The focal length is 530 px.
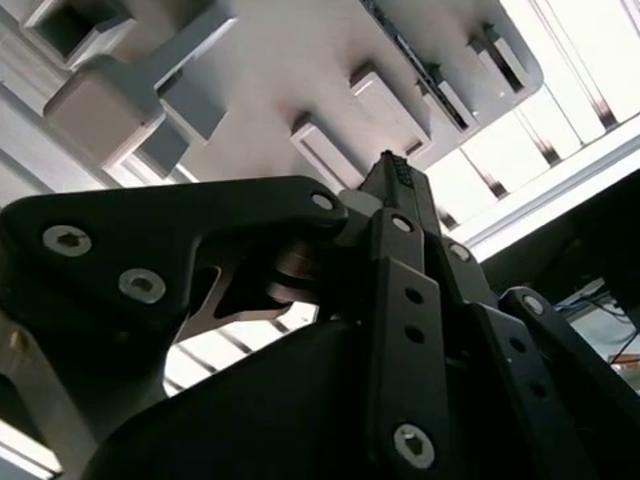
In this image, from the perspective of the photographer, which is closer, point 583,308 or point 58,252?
point 58,252

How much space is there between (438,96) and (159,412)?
25.6cm

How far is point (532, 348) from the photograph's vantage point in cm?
9.5

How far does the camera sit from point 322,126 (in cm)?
31.9

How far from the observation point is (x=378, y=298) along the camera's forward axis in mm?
91

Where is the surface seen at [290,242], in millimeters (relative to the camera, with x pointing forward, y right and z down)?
(111, -6, 0)

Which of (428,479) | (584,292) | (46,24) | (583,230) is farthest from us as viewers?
(583,230)

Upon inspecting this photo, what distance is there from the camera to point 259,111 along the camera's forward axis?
0.317 m

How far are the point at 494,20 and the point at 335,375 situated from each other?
10.19 inches

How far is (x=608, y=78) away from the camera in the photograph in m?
0.296

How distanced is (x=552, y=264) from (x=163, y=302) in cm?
134.5

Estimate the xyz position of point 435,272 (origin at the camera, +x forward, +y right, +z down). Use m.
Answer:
(0.122, 0.027, 0.008)

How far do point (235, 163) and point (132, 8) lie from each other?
104 mm

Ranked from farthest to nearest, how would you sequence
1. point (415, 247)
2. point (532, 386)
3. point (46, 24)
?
point (46, 24) → point (415, 247) → point (532, 386)

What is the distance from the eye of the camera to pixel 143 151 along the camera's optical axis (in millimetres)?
298

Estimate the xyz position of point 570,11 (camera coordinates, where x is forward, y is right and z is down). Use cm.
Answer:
(27.7, 13.8, -12.7)

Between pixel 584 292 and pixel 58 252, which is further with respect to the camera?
pixel 584 292

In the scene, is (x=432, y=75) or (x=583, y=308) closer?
(x=432, y=75)

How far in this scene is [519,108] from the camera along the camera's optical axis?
312 mm

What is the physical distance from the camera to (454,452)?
0.071 metres

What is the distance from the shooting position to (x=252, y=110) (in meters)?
0.317

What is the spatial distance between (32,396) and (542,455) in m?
0.072

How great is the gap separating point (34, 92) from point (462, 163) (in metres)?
0.269
